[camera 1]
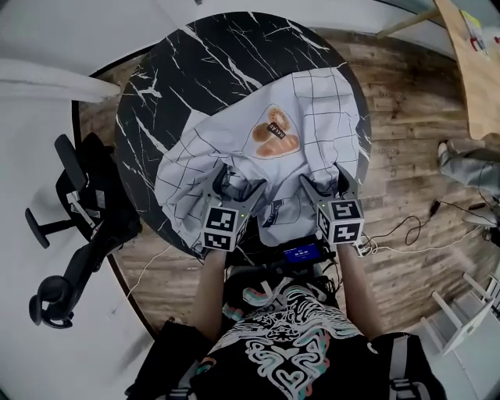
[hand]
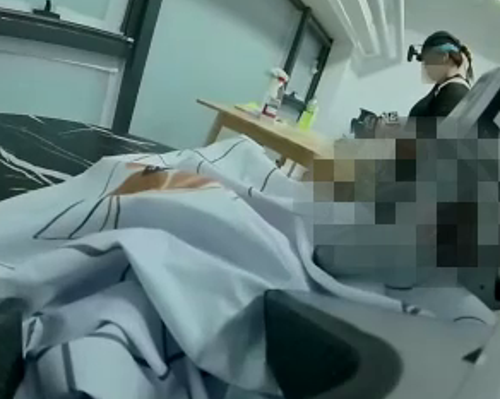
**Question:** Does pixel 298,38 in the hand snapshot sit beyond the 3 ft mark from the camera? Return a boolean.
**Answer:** true

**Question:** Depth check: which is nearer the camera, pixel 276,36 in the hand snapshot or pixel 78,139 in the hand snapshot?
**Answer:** pixel 78,139 in the hand snapshot

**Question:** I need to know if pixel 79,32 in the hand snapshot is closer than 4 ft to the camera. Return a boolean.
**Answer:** true

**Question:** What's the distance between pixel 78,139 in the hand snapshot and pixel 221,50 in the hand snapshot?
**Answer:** 5.0 ft

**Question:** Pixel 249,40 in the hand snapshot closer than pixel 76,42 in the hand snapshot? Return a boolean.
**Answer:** false

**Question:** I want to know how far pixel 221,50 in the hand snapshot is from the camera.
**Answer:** 5.2 ft

